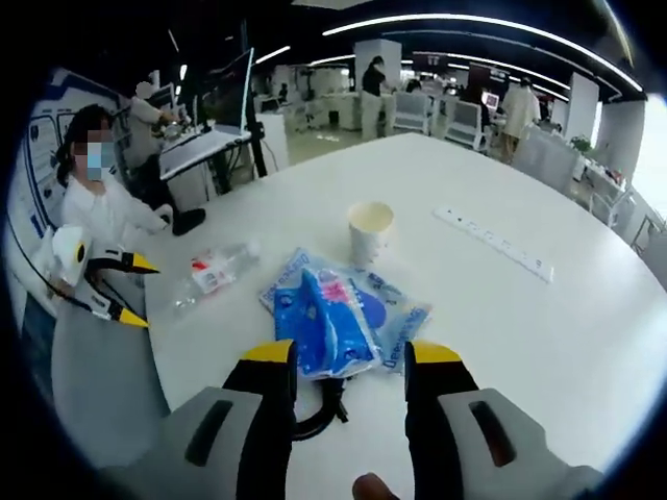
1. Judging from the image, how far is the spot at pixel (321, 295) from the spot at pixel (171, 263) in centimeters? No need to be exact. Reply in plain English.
Approximately 36 cm.
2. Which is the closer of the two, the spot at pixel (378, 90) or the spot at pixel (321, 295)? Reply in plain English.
the spot at pixel (321, 295)
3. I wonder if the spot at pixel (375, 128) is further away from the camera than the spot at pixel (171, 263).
yes
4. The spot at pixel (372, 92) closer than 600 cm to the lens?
yes
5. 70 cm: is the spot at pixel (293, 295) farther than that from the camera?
no
